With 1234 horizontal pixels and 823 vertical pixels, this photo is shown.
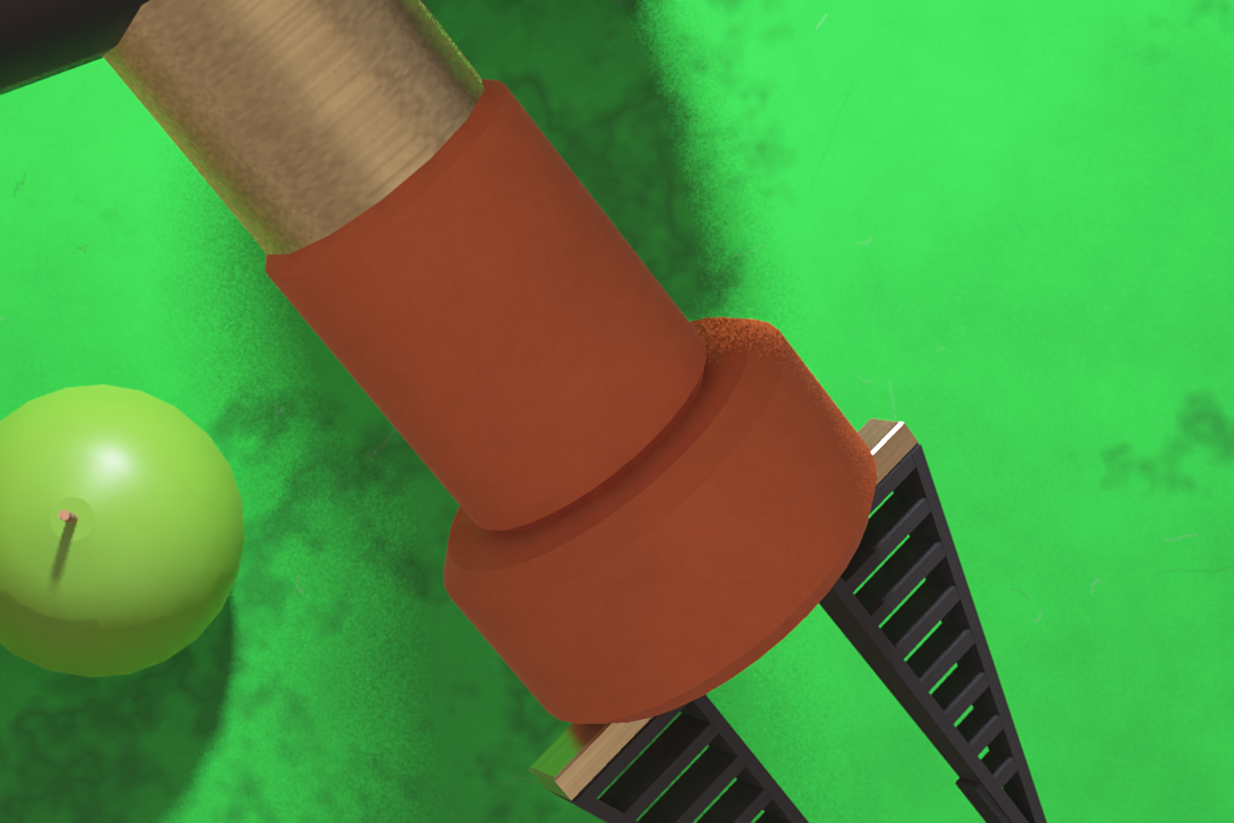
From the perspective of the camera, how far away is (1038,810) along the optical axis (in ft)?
1.865

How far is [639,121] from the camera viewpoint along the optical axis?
0.723 meters

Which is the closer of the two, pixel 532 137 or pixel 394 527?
pixel 532 137

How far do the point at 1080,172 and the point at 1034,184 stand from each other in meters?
0.012

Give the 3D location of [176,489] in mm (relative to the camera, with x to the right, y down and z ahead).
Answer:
(-102, 18, 653)

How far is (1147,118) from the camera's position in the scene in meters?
0.724

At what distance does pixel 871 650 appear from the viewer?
553 mm

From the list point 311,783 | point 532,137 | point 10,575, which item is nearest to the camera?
point 532,137

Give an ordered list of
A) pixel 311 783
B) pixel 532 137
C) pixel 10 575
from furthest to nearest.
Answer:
pixel 311 783 → pixel 10 575 → pixel 532 137

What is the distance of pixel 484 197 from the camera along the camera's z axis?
1.585 feet

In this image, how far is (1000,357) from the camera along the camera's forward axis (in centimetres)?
71.6

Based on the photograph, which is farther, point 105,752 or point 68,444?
point 105,752

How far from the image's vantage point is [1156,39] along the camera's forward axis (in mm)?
726

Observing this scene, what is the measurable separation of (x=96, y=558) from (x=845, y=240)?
20.7cm

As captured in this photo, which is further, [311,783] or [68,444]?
[311,783]

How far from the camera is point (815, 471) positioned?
50.5 cm

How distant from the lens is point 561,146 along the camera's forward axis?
0.722m

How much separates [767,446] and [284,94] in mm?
104

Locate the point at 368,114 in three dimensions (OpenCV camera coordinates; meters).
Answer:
(-0.042, -0.050, 0.476)

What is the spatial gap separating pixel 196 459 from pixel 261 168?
19.4 centimetres

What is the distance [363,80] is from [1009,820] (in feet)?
0.672

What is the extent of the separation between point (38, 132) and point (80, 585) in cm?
13.7

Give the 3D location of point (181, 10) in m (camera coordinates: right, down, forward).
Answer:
(-0.072, -0.066, 0.466)
